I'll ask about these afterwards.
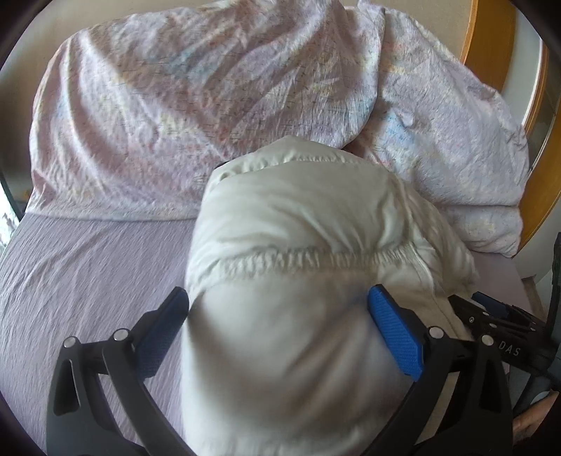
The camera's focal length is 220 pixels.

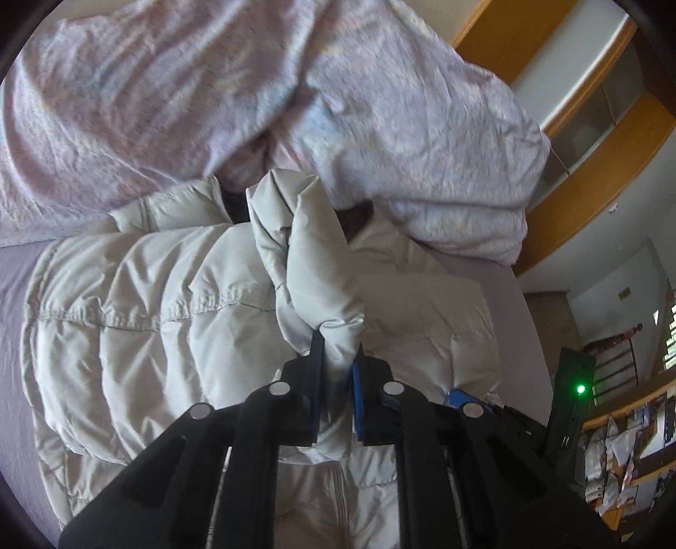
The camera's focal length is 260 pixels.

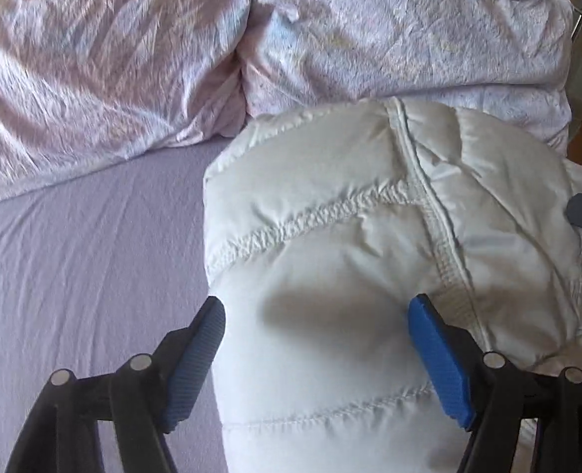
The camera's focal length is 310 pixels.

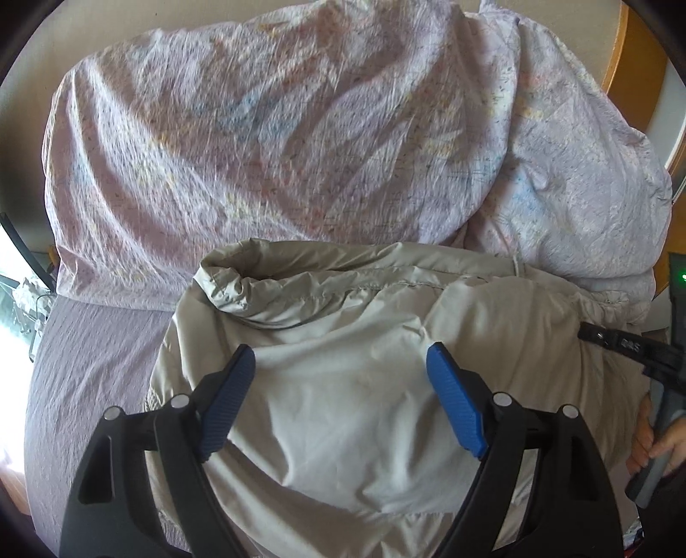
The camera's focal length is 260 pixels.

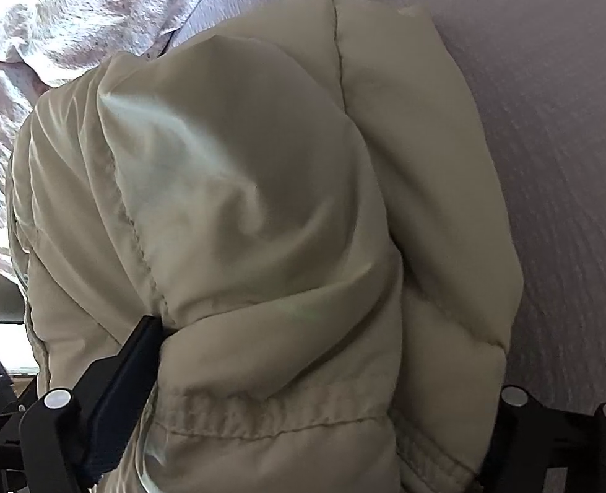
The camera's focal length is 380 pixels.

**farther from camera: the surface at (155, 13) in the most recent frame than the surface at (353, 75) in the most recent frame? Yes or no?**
Yes

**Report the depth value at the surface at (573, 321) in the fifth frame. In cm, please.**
It's 8.8 cm away.

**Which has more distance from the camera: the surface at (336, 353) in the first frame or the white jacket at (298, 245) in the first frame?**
The white jacket at (298, 245) in the first frame is further.

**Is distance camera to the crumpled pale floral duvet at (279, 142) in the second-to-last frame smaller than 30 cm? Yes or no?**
Yes

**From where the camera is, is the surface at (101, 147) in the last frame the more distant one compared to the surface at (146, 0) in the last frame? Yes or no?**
No

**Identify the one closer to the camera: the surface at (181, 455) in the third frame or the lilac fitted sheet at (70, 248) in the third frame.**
Going with the surface at (181, 455) in the third frame.

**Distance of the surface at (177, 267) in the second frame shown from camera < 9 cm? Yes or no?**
No

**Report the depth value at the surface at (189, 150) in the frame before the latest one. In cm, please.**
Around 16.8 cm.

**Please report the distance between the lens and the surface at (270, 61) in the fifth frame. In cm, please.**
I'd say 8.1 cm.

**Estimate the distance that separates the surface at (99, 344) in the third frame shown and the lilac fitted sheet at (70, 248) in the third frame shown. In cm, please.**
12.7 cm or so.

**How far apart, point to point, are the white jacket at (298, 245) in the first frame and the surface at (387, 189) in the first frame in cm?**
About 8.1 cm, straight-line.

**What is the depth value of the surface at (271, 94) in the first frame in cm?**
The depth is 19.9 cm.

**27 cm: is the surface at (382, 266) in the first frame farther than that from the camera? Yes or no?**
No

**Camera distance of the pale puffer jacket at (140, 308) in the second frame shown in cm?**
14.1 cm.

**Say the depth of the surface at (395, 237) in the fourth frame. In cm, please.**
Around 32.7 cm.

